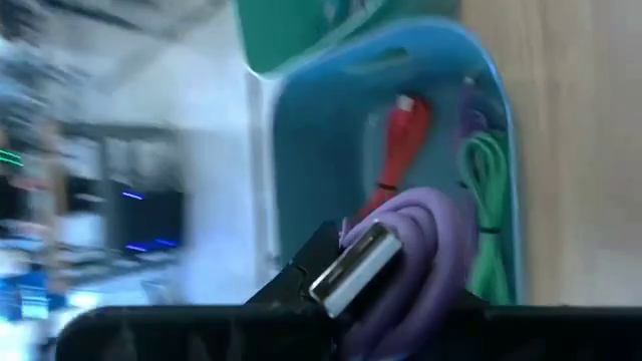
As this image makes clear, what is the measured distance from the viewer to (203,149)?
6.990 ft

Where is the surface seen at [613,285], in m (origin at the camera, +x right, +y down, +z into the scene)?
(0.205, 0.072, 0.227)

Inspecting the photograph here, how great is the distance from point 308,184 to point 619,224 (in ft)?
0.787

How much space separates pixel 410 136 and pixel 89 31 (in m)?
3.591

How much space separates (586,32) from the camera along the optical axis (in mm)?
230

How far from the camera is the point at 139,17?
2502 mm

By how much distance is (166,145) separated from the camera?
2314 mm

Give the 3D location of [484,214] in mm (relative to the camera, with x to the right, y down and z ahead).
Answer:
(138, 26, 278)

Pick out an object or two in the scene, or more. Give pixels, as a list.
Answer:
- red cable [402, 150]
- coiled purple usb cable [426, 255]
- silver usb plug [357, 266]
- green cable [486, 201]

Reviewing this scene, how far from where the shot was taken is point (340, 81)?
285 millimetres

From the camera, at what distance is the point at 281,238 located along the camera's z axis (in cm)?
29.3

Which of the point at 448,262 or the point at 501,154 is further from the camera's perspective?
the point at 501,154

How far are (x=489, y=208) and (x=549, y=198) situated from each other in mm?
43

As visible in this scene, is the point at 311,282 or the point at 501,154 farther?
the point at 501,154

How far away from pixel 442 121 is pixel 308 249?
0.262 metres

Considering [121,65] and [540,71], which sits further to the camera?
[121,65]

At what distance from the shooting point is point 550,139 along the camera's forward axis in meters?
0.249

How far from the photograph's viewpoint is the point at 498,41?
0.889 ft
